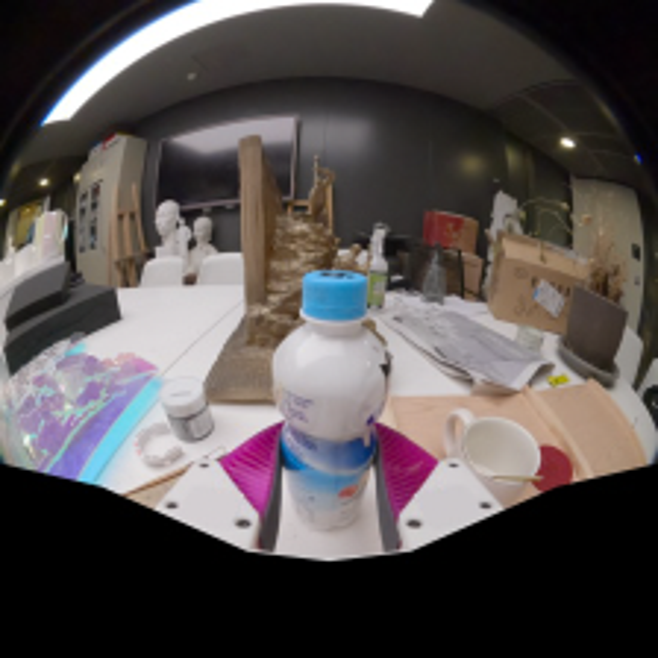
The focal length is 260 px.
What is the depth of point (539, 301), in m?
0.636
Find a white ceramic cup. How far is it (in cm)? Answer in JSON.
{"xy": [489, 447], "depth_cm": 20.0}
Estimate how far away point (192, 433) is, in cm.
24.2
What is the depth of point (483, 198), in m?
2.068
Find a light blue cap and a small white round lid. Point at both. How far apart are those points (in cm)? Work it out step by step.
Light blue cap: at (336, 295), depth ≈ 9.3 cm
Small white round lid: at (183, 395), depth ≈ 24.0 cm
Offset across the image ≈ 18.3 cm
Depth offset = 24.0 - 9.3 = 14.7 cm
Total distance = sqrt(offset across the image^2 + depth offset^2) = sqrt(18.3^2 + 14.7^2) = 23.5 cm
